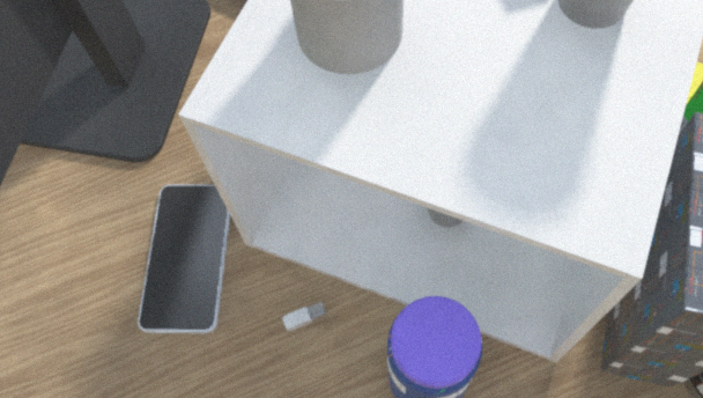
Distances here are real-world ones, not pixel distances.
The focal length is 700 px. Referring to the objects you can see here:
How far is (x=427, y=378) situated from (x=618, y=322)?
20.5cm

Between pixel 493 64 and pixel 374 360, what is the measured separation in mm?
297

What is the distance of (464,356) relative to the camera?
501 mm

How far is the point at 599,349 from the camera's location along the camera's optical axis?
630mm

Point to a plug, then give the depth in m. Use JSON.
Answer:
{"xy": [303, 316], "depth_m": 0.647}

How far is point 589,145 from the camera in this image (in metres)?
0.451

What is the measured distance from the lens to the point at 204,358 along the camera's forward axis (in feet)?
2.124

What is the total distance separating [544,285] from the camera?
650 mm

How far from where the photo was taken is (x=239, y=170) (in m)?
0.589

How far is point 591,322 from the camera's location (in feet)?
1.659

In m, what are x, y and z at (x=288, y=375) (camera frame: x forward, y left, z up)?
(0.637, 0.056, -0.159)

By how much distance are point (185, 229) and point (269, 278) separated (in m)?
0.097

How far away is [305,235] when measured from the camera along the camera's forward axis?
2.244ft

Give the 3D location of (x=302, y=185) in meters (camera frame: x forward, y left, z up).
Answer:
(0.707, 0.049, 0.013)

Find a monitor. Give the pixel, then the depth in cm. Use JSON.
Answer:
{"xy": [6, 51], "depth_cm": 59.9}
